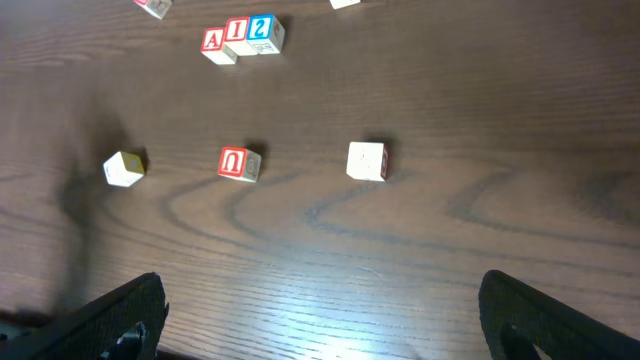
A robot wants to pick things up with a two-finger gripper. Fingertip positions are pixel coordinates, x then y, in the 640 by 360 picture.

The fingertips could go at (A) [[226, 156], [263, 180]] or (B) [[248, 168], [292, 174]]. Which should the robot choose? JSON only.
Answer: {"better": "A", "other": "finger_hits_object"}

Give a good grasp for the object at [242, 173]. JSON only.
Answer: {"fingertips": [[241, 202], [250, 131]]}

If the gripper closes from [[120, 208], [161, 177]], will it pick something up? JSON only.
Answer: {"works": false, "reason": "misses"}

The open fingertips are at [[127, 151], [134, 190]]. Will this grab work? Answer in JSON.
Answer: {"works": true}

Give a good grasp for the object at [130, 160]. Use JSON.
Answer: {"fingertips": [[125, 145], [136, 198]]}

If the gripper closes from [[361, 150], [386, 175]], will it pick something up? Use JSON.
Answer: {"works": false, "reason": "too_narrow"}

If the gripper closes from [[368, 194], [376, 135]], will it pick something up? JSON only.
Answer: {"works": true}

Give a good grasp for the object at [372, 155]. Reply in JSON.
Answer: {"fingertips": [[343, 163], [399, 166]]}

